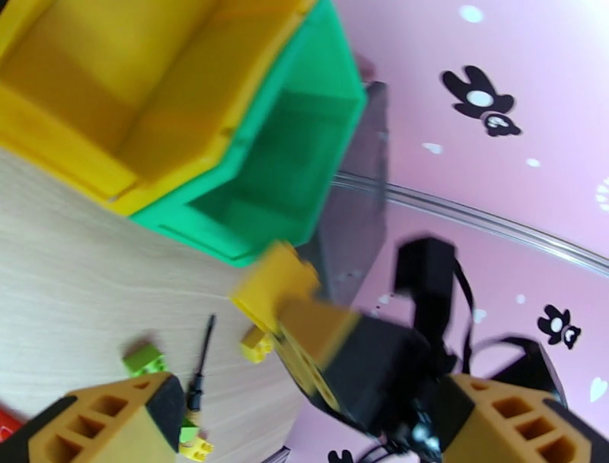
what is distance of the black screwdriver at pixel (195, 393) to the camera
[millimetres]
about 282 mm
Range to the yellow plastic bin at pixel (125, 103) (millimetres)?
about 153 mm
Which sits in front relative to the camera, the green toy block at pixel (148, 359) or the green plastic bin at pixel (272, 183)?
the green toy block
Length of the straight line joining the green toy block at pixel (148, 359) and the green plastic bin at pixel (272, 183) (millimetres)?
about 175 mm
